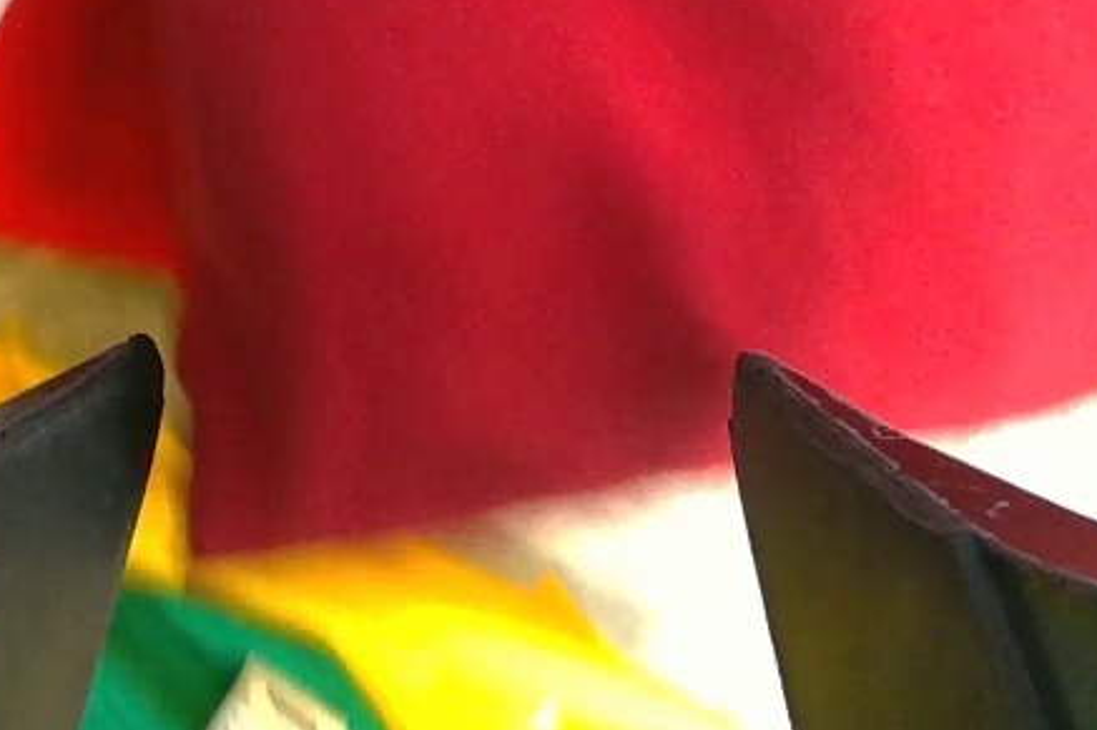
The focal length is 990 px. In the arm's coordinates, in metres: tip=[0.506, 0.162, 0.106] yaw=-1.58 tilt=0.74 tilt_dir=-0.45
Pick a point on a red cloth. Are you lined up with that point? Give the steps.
Red cloth: at (551, 28)
Going straight down, the gripper lands at: (369, 296)
Gap right in the image ≈ 0.033 m
Gap up in the image ≈ 0.051 m
Image right, in the arm's axes = (cos(yaw), sin(yaw)) = (cos(-1.58), sin(-1.58)) = (-0.009, -1.000)
Image up, in the arm's axes = (-sin(yaw), cos(yaw)) = (1.000, -0.009)
Move = gap right · image right + gap up · image up = 0.033 · (-0.009, -1.000) + 0.051 · (1.000, -0.009) = (0.051, -0.033) m
Target = tip + move = (0.506, 0.162) + (0.051, -0.033) = (0.557, 0.129) m
Length of the move = √(0.051² + (-0.033)²) = 0.061 m
Lined up (within 0.02 m)? 0.061 ≥ 0.02, so no
